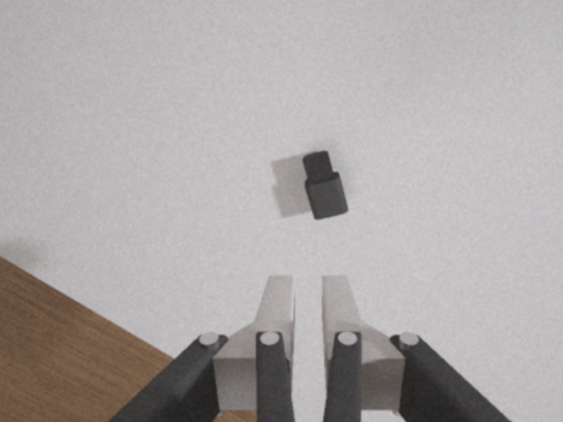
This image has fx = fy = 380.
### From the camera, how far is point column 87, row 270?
The depth is 26.0 centimetres.

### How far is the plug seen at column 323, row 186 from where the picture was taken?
The depth is 20.7 centimetres.

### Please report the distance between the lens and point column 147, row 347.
Somewhere near 134.2 centimetres.

